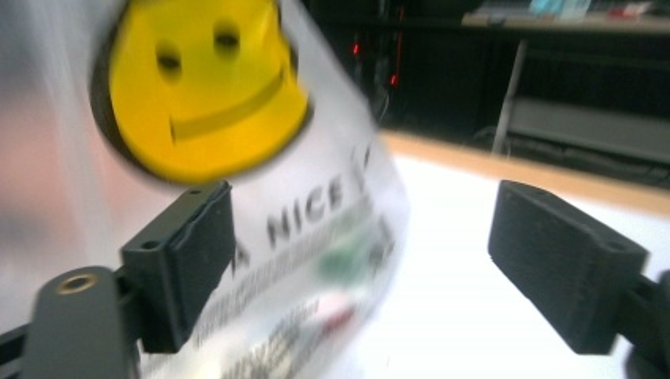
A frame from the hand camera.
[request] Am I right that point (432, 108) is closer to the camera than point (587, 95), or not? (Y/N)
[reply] N
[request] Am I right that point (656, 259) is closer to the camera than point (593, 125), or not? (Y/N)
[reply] Y
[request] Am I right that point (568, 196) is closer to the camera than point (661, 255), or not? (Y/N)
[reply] N
